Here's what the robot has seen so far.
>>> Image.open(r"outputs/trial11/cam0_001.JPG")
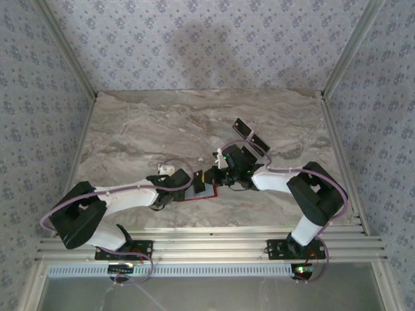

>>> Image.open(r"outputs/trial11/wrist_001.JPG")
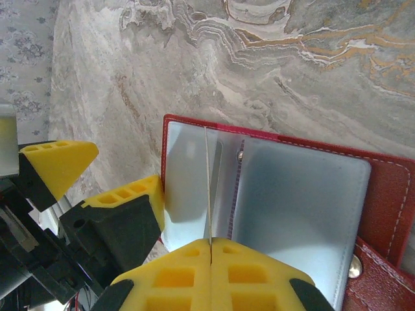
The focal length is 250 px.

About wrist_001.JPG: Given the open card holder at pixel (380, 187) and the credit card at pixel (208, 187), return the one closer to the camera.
The open card holder is closest.
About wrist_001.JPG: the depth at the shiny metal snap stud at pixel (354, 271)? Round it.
About 0.10 meters from the camera.
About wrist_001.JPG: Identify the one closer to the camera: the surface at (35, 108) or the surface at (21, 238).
The surface at (21, 238) sits closer.
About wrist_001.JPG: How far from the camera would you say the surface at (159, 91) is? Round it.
I'd estimate 0.21 meters.
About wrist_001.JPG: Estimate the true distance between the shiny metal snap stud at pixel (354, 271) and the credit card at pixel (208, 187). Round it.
approx 0.08 meters
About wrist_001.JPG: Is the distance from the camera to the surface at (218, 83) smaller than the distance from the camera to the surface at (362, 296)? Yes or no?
No
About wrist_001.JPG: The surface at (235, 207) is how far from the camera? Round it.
I'd estimate 0.14 meters.
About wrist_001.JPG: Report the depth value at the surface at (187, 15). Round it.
The surface at (187, 15) sits about 0.18 meters away.
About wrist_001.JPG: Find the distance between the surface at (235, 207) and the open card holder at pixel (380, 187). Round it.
Roughly 0.07 meters.
